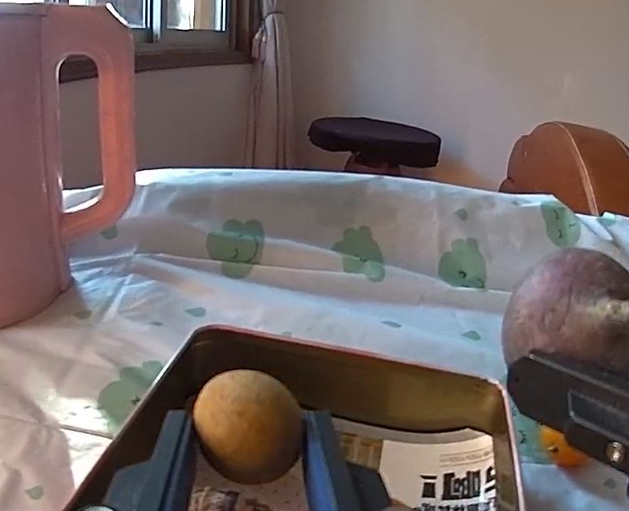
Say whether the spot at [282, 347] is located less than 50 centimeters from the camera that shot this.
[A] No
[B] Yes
[B] Yes
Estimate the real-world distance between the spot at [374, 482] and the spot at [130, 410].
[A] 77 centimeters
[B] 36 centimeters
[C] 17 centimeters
[C] 17 centimeters
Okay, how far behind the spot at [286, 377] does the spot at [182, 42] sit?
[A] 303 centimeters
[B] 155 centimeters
[B] 155 centimeters
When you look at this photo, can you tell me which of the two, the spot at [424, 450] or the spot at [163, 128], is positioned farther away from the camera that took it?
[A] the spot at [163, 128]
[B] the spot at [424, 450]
[A] the spot at [163, 128]
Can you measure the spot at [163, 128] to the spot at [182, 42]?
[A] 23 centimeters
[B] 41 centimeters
[B] 41 centimeters
